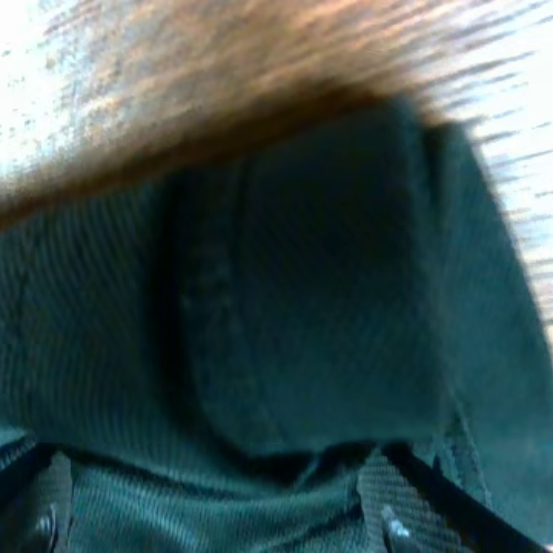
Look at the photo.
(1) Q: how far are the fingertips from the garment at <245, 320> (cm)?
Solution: 3.8 centimetres
